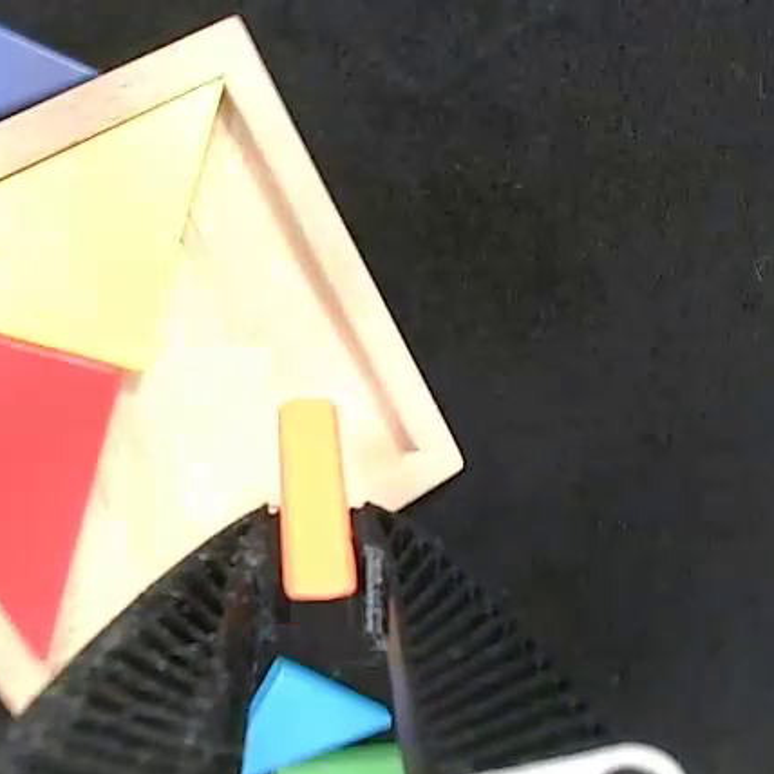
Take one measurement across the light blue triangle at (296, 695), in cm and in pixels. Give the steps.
Actual size ~ 2.8 cm
Opposite edges: (283, 658), (318, 755)
Size in pixels = sqrt((318 - 283)**2 + (755 - 658)**2) = 103 px
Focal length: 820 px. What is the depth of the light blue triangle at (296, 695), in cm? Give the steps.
Depth = focal length * actual size / size in pixels = 820 * 2.8 / 103 = 22.3 cm
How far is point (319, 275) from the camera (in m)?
0.208
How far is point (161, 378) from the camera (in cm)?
19.9
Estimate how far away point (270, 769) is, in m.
0.213
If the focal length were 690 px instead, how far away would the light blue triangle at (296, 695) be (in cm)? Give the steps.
Depth = focal length * actual size / size in pixels = 690 * 2.8 / 103 = 18.8 cm
